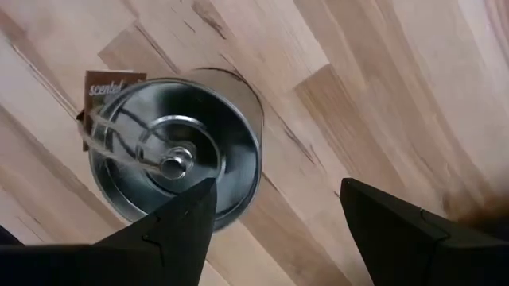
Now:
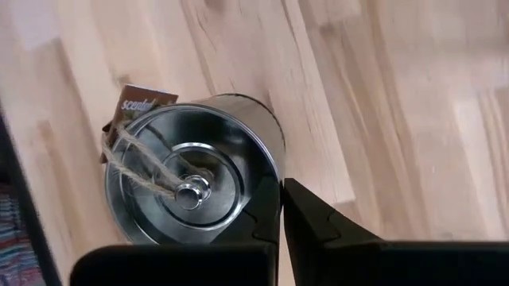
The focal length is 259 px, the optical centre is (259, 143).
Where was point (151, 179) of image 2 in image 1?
moved
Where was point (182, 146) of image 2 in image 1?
moved
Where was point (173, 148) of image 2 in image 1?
moved
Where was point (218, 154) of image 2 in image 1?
moved
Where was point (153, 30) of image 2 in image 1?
out of view
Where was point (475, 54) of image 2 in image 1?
out of view
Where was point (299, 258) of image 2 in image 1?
on the gripper
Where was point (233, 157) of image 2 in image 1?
moved
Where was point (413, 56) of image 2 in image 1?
out of view
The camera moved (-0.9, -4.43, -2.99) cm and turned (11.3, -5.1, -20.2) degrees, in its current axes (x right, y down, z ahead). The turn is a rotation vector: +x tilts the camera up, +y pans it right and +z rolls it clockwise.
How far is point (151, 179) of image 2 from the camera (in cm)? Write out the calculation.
Match in image 1: it moved, so can't triangulate
Depth ≈ 10.4 cm
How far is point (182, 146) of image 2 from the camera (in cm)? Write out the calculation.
Match in image 1: it moved, so can't triangulate
Depth ≈ 10.1 cm
